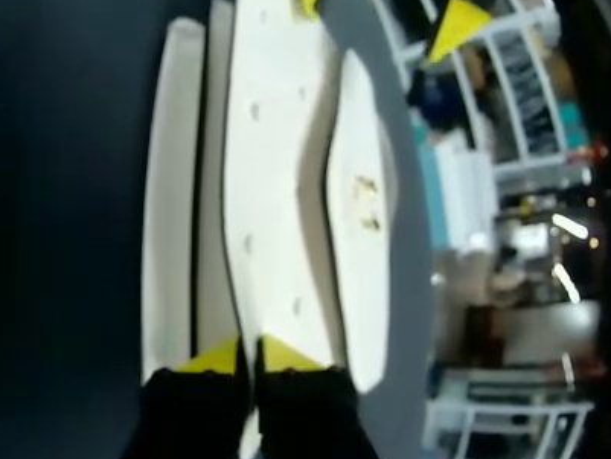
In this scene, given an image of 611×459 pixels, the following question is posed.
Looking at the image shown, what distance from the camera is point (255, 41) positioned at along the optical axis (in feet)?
0.39

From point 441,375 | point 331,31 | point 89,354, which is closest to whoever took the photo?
point 89,354

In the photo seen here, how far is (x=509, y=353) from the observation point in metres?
3.47

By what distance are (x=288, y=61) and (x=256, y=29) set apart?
23mm

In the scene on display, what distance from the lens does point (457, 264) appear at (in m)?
3.44

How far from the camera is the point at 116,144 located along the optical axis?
0.377ft

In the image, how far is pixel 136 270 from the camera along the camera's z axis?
0.391 ft

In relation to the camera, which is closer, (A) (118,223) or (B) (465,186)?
(A) (118,223)

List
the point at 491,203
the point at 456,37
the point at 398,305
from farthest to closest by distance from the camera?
the point at 491,203
the point at 398,305
the point at 456,37

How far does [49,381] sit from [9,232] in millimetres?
58

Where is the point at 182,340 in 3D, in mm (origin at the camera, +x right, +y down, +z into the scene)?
(-50, 47, 123)

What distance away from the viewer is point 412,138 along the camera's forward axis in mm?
440

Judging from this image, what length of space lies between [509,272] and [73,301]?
438.7 cm

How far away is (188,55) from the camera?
5.68 inches

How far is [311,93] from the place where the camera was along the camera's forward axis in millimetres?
149

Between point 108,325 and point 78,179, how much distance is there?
0.195 ft

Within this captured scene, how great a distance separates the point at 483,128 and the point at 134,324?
298.1 centimetres

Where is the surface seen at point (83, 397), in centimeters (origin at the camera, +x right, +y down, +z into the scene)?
(-8.3, 6.8, 9.2)

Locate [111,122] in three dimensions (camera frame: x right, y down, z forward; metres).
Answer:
(-0.080, -0.045, 0.113)

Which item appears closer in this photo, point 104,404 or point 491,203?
point 104,404

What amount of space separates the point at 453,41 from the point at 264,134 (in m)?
0.10

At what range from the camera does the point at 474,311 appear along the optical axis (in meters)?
3.74
